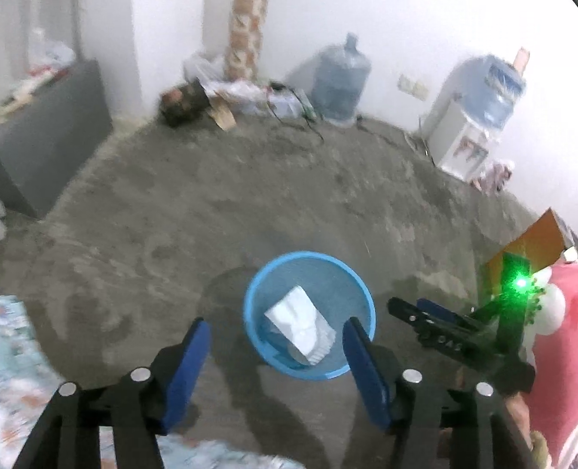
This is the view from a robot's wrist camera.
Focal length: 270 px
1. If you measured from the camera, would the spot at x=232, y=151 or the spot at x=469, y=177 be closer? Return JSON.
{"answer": "spot at x=232, y=151"}
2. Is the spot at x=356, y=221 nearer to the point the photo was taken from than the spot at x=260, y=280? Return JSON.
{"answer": false}
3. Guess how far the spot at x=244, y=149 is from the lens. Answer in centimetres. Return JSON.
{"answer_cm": 101.9}
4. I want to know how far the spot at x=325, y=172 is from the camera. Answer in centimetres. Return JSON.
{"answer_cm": 103.0}
